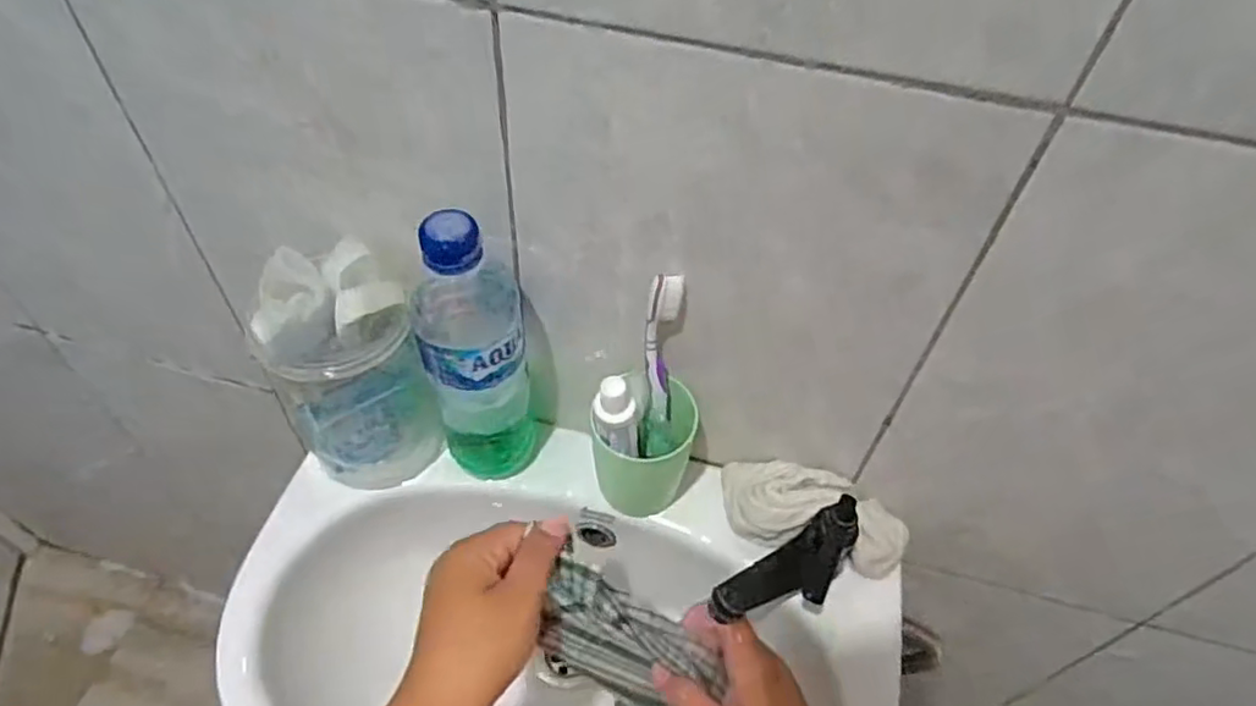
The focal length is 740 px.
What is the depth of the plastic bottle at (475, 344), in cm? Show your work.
Endpoints: (453, 208), (490, 480)
Actual size ~ 17.6 cm
Size in pixels = sqrt((490 - 453)**2 + (480 - 208)**2) = 275 px
Depth = focal length * actual size / size in pixels = 740 * 17.6 / 275 = 47.4 cm
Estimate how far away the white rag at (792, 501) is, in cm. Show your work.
Endpoints: (721, 485), (908, 542)
Actual size ~ 13.6 cm
Size in pixels = sqrt((908 - 721)**2 + (542 - 485)**2) = 195 px
Depth = focal length * actual size / size in pixels = 740 * 13.6 / 195 = 51.6 cm
